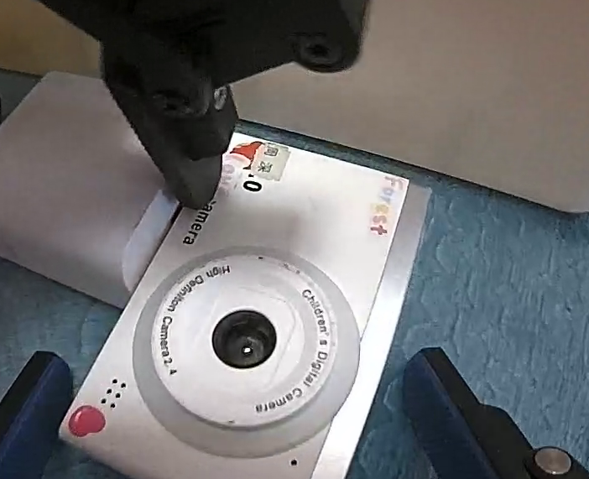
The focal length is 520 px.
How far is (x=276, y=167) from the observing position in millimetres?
118

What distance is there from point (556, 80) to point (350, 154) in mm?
64

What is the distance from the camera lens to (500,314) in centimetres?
12.4

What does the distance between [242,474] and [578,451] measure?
0.081 meters

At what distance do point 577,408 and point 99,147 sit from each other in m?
0.132

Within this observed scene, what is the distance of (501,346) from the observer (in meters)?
0.120

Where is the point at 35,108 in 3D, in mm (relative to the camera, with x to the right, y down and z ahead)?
(-65, -33, 117)

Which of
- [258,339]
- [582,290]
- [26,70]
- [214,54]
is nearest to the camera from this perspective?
[214,54]

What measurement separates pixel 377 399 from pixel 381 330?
0.070ft

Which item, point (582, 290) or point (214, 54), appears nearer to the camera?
point (214, 54)

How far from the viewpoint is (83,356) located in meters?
0.114

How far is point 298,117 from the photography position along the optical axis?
0.139 meters

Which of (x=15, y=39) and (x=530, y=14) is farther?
(x=15, y=39)

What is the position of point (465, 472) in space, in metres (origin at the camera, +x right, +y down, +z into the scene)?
(0.031, 0.041, 0.082)

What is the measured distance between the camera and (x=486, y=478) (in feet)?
0.245

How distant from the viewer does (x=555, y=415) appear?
0.110 metres

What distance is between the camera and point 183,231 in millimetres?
110

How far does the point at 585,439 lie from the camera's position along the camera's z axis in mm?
106

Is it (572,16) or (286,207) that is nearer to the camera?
(572,16)

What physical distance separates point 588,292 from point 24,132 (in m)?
0.155

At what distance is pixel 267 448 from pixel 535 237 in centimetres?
9.5

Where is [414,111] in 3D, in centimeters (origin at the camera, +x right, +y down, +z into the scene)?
(3.0, -3.1, 12.3)

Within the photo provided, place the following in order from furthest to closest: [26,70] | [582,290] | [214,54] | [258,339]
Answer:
[26,70] > [582,290] > [258,339] > [214,54]
